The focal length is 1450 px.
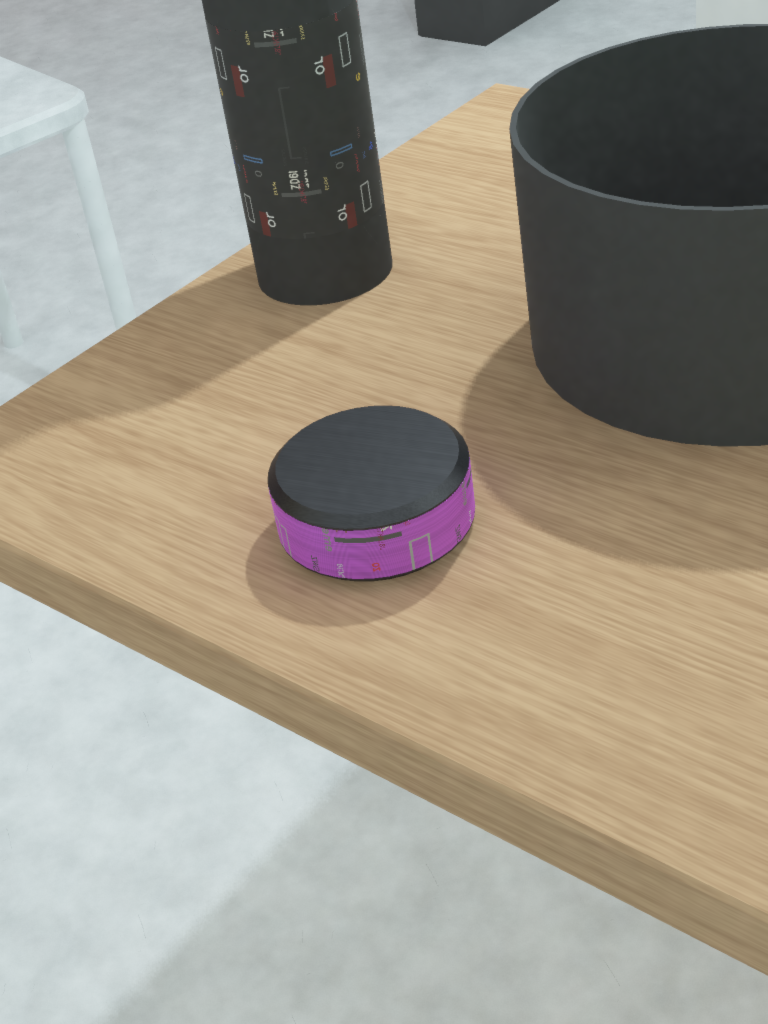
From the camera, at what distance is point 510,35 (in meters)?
2.874

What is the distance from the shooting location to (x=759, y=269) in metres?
0.580

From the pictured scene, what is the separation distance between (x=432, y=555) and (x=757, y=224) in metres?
0.183

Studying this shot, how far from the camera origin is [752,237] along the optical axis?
1.876 feet

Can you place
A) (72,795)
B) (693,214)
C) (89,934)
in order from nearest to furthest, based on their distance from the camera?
1. (693,214)
2. (89,934)
3. (72,795)

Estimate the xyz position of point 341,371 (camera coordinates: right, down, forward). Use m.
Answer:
(-0.021, -0.070, 0.727)

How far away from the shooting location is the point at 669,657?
53.9 centimetres

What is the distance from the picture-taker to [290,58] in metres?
0.701

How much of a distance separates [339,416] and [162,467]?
0.326 ft

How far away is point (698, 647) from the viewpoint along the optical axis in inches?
21.31

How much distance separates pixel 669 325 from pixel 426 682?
0.612 ft

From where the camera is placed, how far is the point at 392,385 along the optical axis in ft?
2.331

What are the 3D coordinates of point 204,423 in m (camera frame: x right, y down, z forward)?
(-0.087, -0.043, 0.705)

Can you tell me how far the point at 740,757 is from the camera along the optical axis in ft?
1.630

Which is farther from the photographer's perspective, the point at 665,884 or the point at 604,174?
the point at 604,174

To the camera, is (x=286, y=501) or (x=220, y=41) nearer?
(x=286, y=501)

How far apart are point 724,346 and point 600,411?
0.074 m
